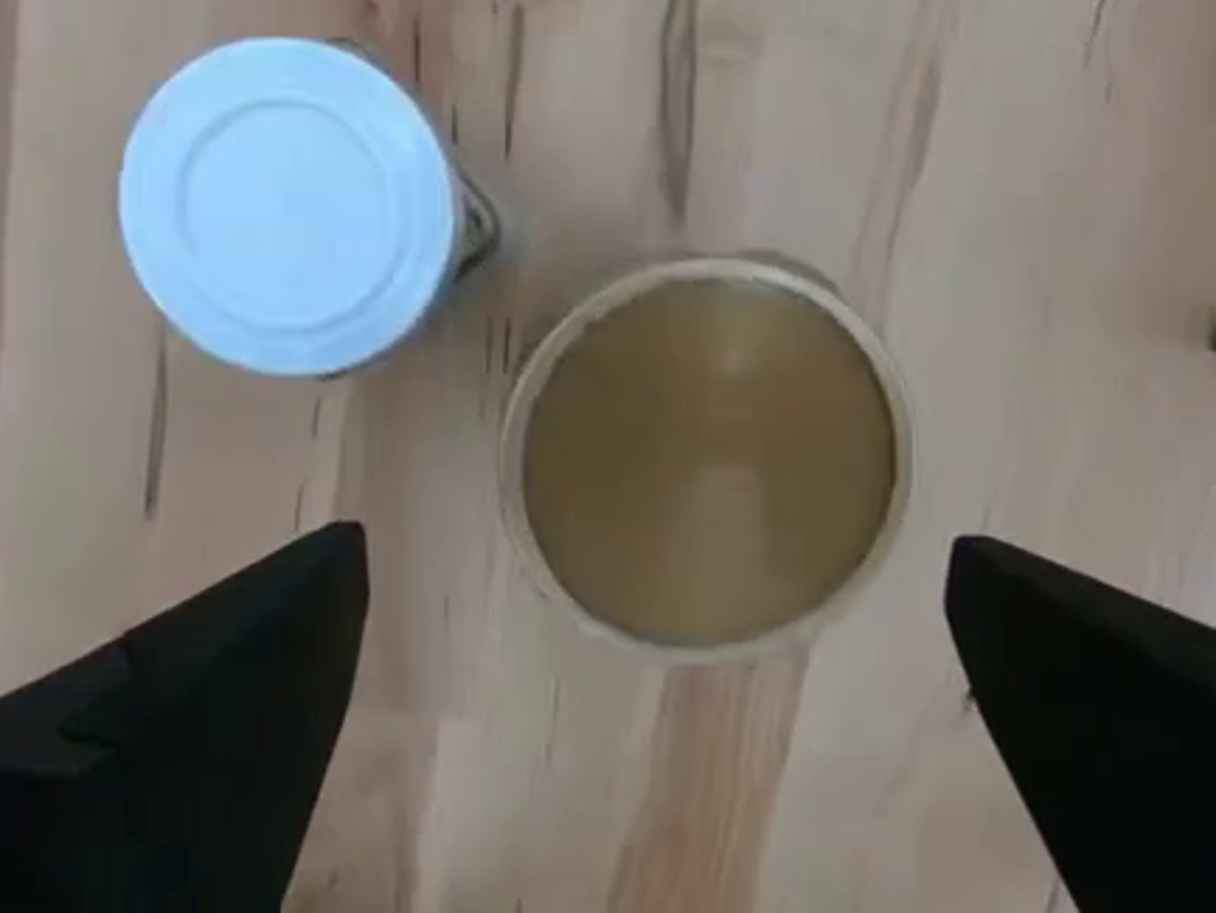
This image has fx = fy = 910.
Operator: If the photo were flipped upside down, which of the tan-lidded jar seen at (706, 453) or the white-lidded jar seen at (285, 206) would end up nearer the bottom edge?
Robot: the white-lidded jar
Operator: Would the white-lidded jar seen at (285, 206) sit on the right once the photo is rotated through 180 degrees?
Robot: yes
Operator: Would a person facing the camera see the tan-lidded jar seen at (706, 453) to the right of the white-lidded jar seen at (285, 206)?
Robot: no
